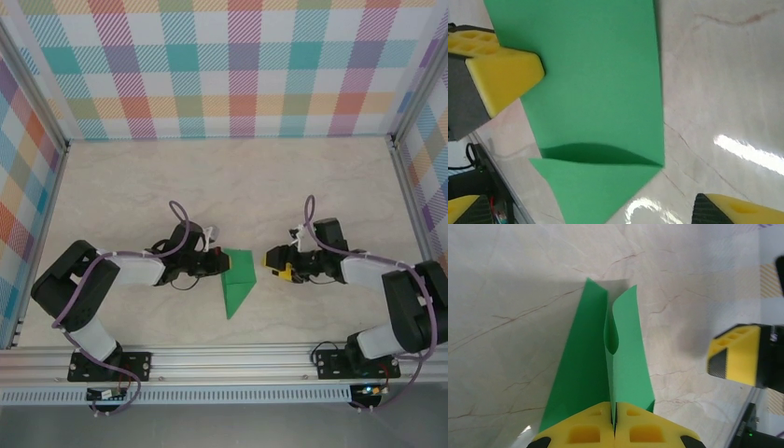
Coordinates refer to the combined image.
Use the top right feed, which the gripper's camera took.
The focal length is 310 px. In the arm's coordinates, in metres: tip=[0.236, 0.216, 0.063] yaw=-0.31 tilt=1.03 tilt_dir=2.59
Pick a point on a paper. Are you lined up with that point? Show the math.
Paper: pixel (590, 77)
Going straight down, the gripper lands at: (711, 163)
Offset right in the picture ≈ -0.068 m
Offset up in the picture ≈ 0.025 m
Picture right, in the arm's axes = (cos(yaw), sin(yaw)) = (cos(-0.31), sin(-0.31)) = (0.952, -0.305)
Picture up, in the arm's axes = (-sin(yaw), cos(yaw)) = (0.305, 0.952)
Move = offset right · picture right + offset up · picture up = -0.068 · (0.952, -0.305) + 0.025 · (0.305, 0.952) = (-0.057, 0.045) m
Goal = tip + move = (0.236, 0.216) + (-0.057, 0.045) = (0.179, 0.261) m
Distance to move = √((-0.057)² + 0.045²) = 0.073 m
Lined up (within 0.02 m)? 0.073 ≥ 0.02, so no
